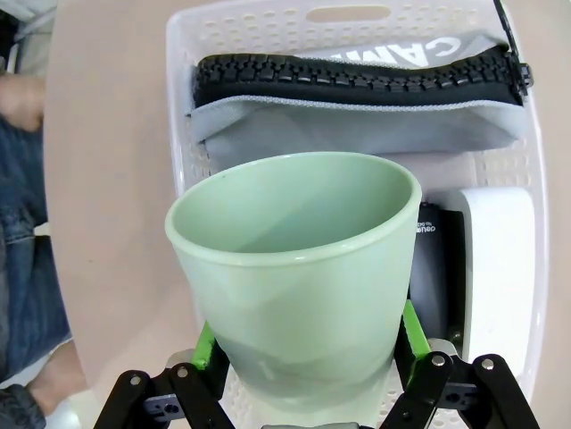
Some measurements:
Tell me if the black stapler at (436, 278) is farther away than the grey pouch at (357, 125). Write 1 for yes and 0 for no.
1
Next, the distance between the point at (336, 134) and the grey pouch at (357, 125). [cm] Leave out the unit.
1.5
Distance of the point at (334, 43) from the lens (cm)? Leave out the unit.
20.3
